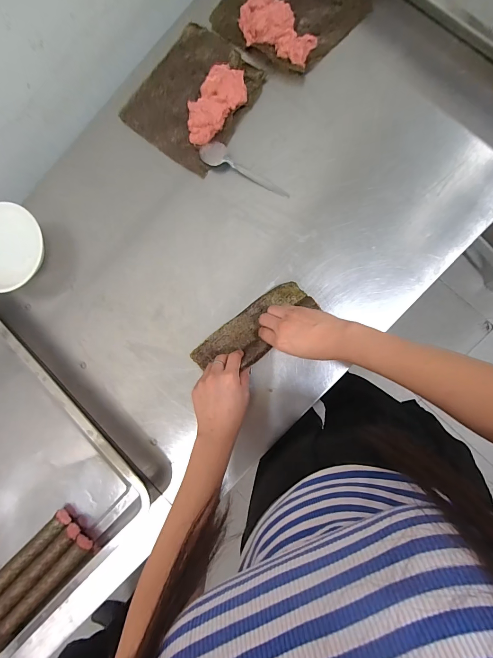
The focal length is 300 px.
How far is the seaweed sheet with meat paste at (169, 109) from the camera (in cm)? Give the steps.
Edge pixels: (233, 46), (156, 148)
Physical span ≈ 21.0 cm
Apparent span = sqrt((233 - 156)^2 + (148 - 46)^2) = 128 px
Depth = focal length * physical span / apparent span = 300 * 21.0 / 128 = 49.2 cm
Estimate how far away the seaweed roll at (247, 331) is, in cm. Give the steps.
Edge pixels: (202, 370), (302, 290)
Physical span ≈ 19.8 cm
Apparent span = sqrt((302 - 202)^2 + (370 - 290)^2) = 128 px
Depth = focal length * physical span / apparent span = 300 * 19.8 / 128 = 46.4 cm
